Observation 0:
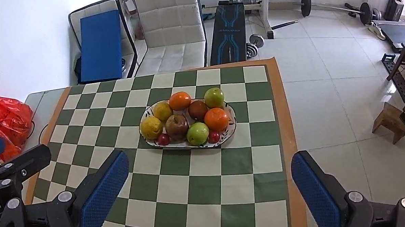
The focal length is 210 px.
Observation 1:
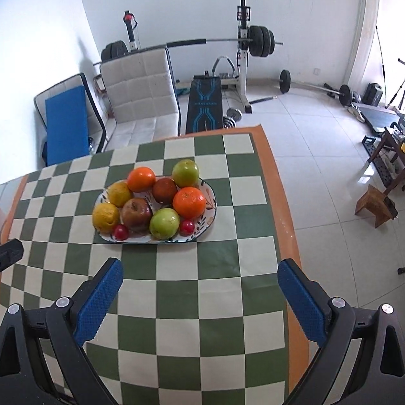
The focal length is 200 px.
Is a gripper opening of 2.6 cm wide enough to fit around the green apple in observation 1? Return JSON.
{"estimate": false}
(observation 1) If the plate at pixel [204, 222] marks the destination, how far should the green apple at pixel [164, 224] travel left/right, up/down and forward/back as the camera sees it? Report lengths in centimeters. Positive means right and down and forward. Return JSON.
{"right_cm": 6.9, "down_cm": -0.2, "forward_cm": 4.0}
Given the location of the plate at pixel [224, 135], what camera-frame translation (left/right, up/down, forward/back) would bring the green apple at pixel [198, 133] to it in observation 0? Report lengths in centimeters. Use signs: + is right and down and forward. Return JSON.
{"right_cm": 6.7, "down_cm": 1.1, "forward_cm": 3.4}
